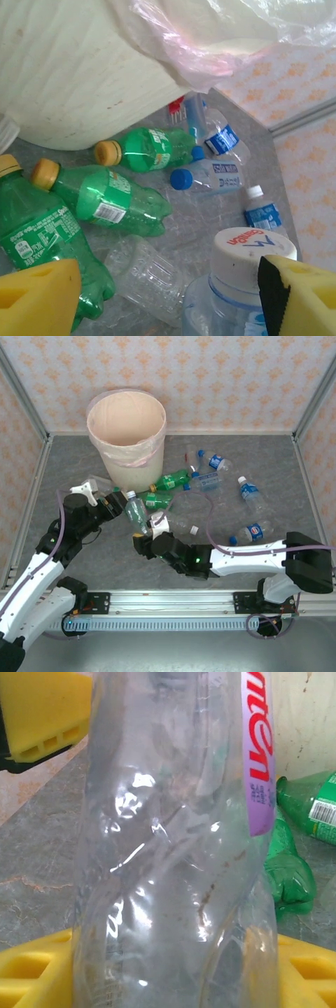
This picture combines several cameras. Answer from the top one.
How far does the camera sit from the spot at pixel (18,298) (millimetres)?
~66 millimetres.

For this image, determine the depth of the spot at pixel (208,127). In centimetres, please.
~53.5 centimetres.

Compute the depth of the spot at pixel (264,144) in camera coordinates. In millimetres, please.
~813 millimetres.

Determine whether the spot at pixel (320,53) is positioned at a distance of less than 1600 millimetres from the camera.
Yep.

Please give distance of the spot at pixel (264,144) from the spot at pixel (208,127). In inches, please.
~13.6 inches.

